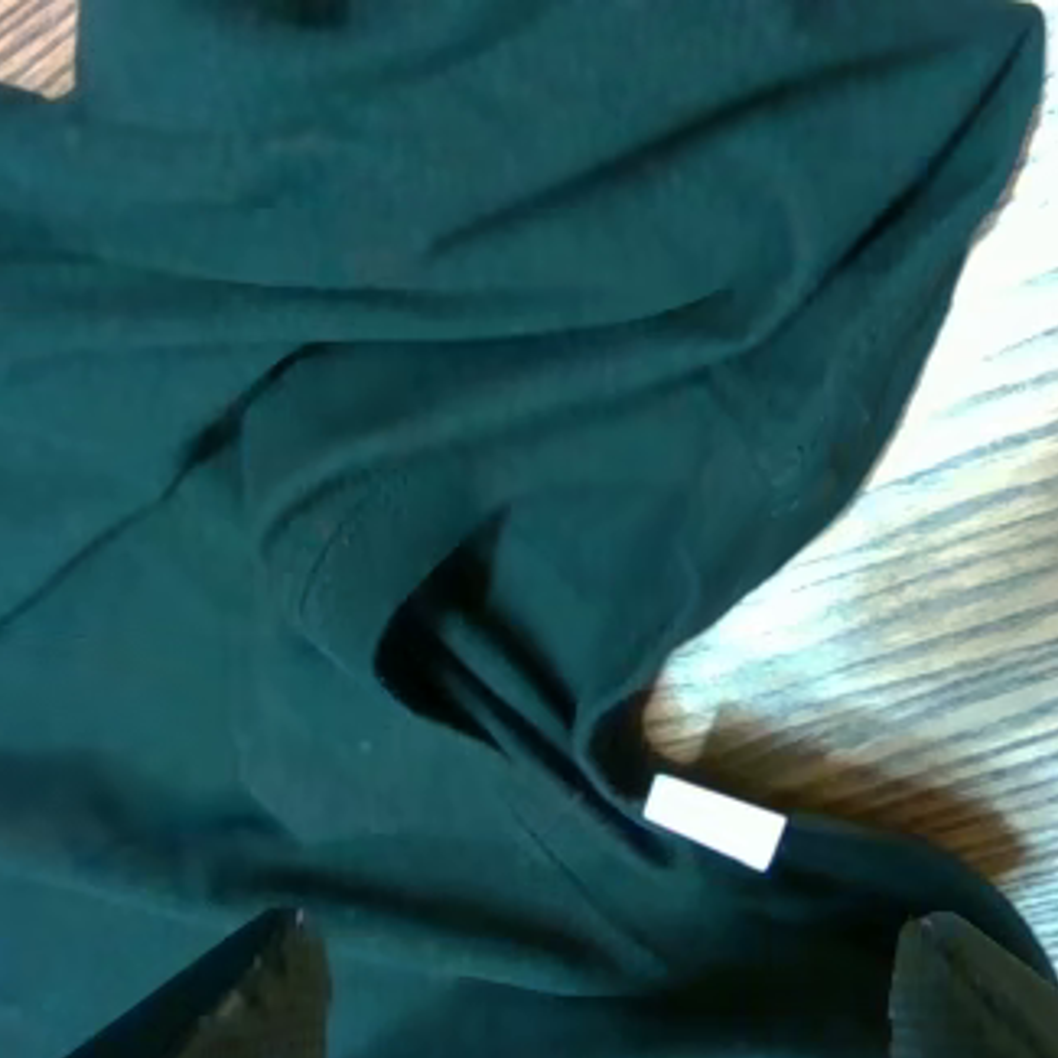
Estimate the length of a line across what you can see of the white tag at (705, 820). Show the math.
Physical size ≈ 2.8 cm
Edge pixels: (649, 801), (776, 844)
Size in the image = sqrt((776 - 649)^2 + (844 - 801)^2) = 134 px
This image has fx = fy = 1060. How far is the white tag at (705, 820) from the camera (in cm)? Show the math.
Depth = focal length * physical size / size in the image = 1060 * 2.8 / 134 = 22.1 cm
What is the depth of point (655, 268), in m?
0.199
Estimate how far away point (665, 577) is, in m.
0.216
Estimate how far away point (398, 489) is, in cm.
22.6
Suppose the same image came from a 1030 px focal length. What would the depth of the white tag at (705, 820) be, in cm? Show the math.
Depth = focal length * physical size / size in the image = 1030 * 2.8 / 134 = 21.5 cm
